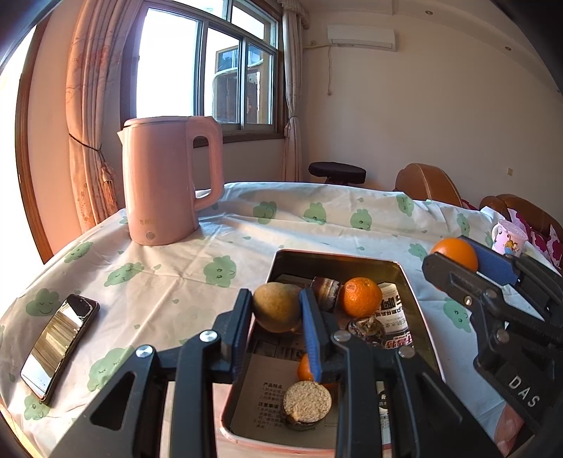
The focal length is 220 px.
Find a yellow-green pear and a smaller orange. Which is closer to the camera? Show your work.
Yellow-green pear: at (276, 307), depth ≈ 10.4 cm
Smaller orange: at (362, 296), depth ≈ 19.6 cm
Depths: 10.4 < 19.6
Closer to the camera: yellow-green pear
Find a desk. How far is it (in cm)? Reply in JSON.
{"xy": [169, 278], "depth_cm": 25.5}
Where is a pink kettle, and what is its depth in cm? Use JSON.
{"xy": [169, 183], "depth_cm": 30.8}
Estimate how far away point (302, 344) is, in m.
0.183
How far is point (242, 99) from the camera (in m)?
1.538
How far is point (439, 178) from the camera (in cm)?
110.5
